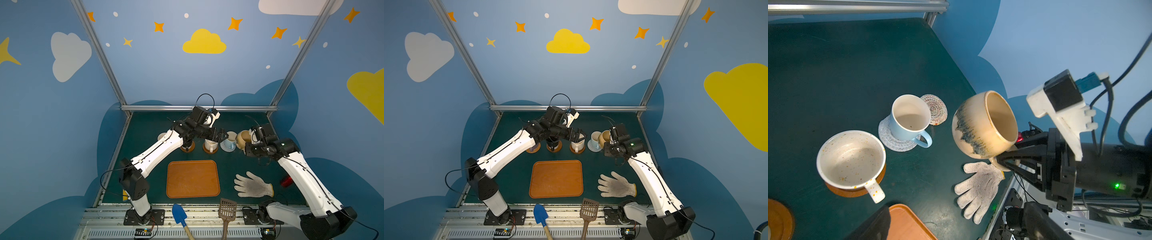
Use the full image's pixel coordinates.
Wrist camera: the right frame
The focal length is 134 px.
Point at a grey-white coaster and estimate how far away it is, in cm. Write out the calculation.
Location: (892, 142)
Endpoints: (880, 122), (906, 151)
Apparent size = √((906 − 880)² + (151 − 122)²) = 39 px
True size ≈ 9.6 cm
Depth = focal length × true size / apparent size = 134 × 9.6 / 39 = 33.0 cm
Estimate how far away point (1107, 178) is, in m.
0.15
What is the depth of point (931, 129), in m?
0.42
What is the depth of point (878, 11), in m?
0.37
